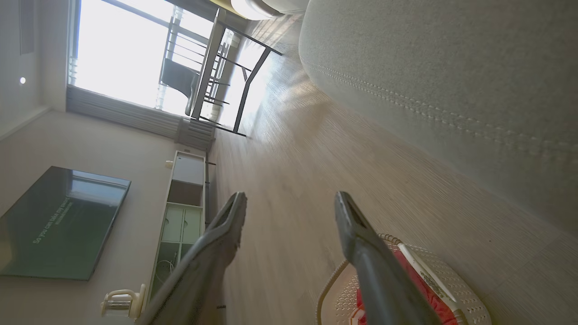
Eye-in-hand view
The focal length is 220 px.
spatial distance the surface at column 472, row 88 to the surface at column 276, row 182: 1.09 m
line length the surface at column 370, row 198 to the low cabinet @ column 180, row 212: 1.85 m
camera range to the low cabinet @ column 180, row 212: 1.99 m
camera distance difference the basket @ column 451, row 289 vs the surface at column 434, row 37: 0.14 m
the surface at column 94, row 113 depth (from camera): 3.41 m
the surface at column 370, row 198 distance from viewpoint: 0.63 m
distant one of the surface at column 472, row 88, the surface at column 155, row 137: The surface at column 155, row 137
